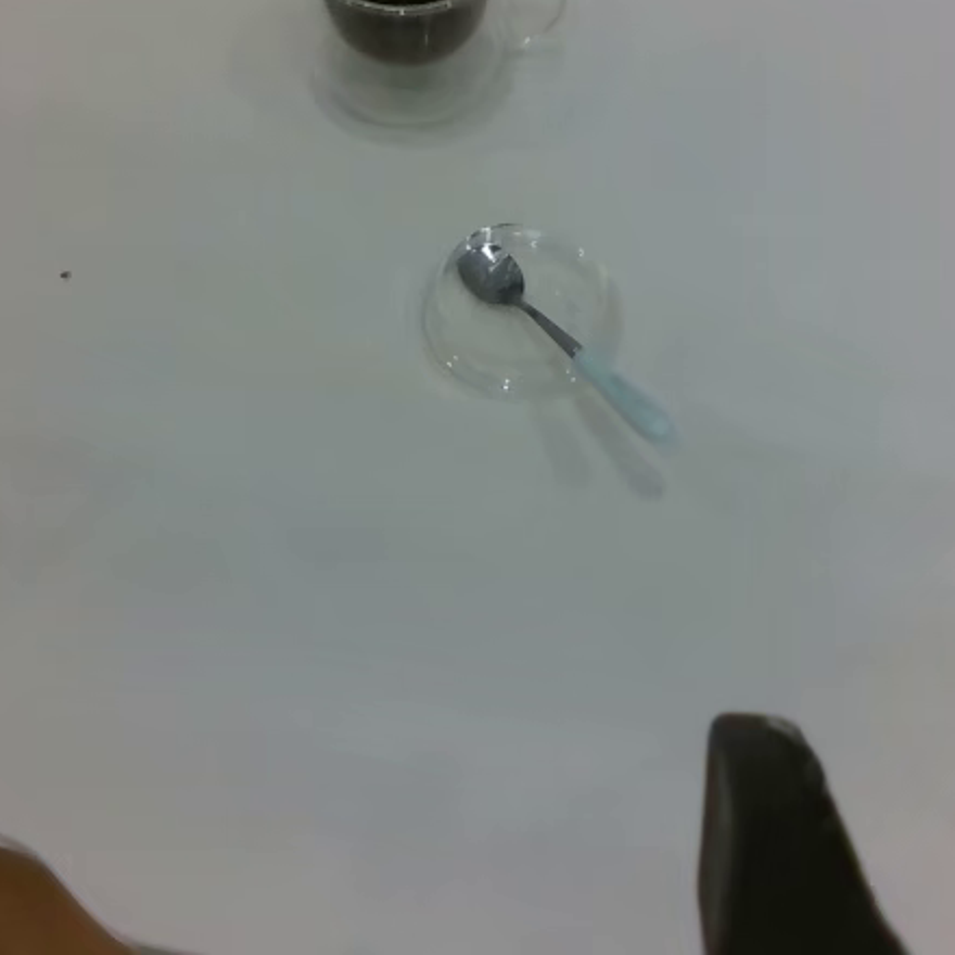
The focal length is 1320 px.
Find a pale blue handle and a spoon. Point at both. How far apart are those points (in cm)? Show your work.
Pale blue handle: pixel (634, 406), depth ≈ 54.9 cm
Spoon: pixel (489, 270), depth ≈ 57.8 cm
Offset across the image ≈ 8.5 cm
Depth offset = 57.8 − 54.9 = 2.9 cm
Straight-line distance = √(offset across the image² + depth offset²) = √(8.5² + 2.9²) = 9.0 cm
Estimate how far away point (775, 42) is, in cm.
66.1
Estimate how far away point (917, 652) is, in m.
0.495
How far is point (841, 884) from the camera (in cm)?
9.3
